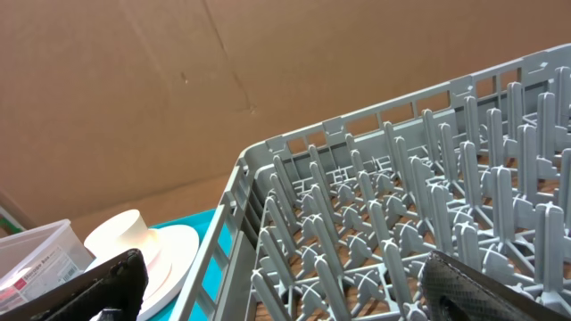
Guess how far the cup near (117, 234) is from the lens. A rough figure will do.
Approximately 37 centimetres.
Give me the range from the camera to the point at (442, 75). A rough figure will do.
53 centimetres.
Can you tell if the point at (481, 85) is more than 20 centimetres away from the camera? (Y/N)
Y
What is the Euclidean distance between the cup near (117, 234) and the point at (311, 244)? A rough figure will do.
Best guess: 25 centimetres.
How far away does the point at (406, 226) sit from the point where this was shot? A rough figure will do.
Looks like 28 centimetres.
What's the distance to the point at (361, 217) from the camera position? A rough figure will do.
I'd say 36 centimetres.
